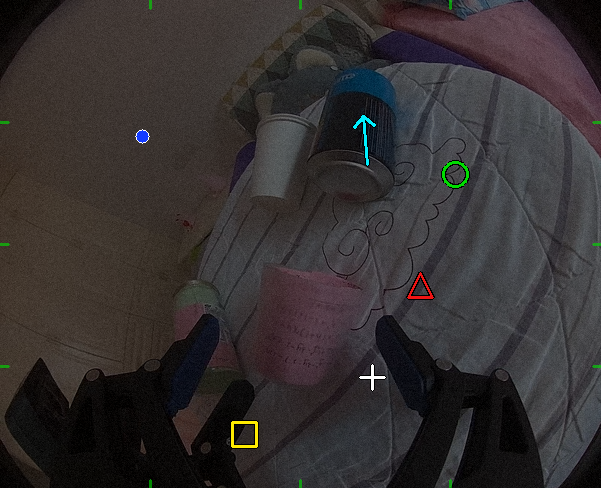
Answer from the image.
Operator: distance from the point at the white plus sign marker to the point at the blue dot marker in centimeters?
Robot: 156.8 centimeters.
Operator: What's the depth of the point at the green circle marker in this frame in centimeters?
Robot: 12.3 centimeters.
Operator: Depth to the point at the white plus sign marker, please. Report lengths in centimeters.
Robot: 12.7 centimeters.
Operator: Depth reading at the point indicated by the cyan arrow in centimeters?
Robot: 13.5 centimeters.
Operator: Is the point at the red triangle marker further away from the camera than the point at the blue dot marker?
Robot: No.
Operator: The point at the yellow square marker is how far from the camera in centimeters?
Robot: 18.7 centimeters.
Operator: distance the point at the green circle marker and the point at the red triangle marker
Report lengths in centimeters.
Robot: 8.1 centimeters.
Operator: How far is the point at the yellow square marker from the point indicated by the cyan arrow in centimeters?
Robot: 30.6 centimeters.
